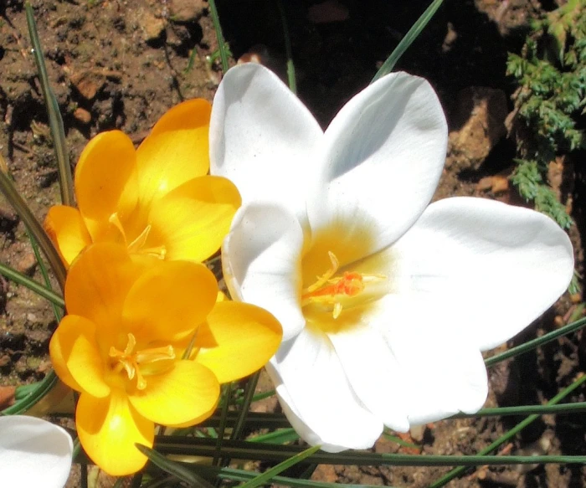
How far is the yellow crocus flower at (150, 348) located from the flower center at (337, 288)? I need it in millimetres. A rough figure will do. Around 46 mm, point to point.
Do you know how wide the sunlit petal at (382, 161) is? I need it in millimetres. A rough figure will do. That'd be about 28 mm.
For my lab report, what is the width of the yellow petal at (106, 180)? I need it in millimetres. A rough figure will do. Approximately 13 mm.
Guess the length of the sunlit petal at (382, 161). I need it in millimetres. A rough figure will do. Approximately 42 mm.
How wide does the yellow crocus flower at (150, 348) measure? I need it in millimetres. A rough figure will do. Close to 42 mm.
Tell me how wide the flower center at (337, 288) is. I need it in millimetres. A rough figure will do. It measures about 20 mm.
